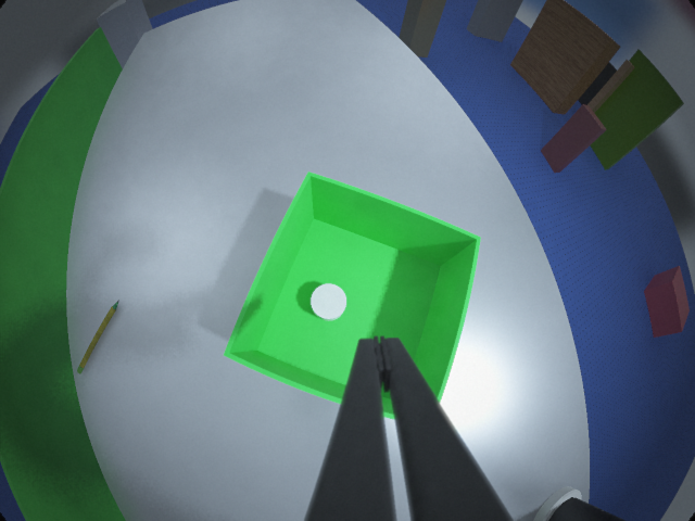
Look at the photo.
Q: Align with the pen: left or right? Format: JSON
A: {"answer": "left"}
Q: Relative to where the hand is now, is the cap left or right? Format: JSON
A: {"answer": "left"}
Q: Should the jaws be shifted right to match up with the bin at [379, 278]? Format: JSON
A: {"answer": true}
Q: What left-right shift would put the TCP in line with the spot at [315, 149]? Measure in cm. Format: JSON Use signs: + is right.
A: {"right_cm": -5.4}
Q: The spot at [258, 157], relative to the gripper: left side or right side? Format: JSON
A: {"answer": "left"}
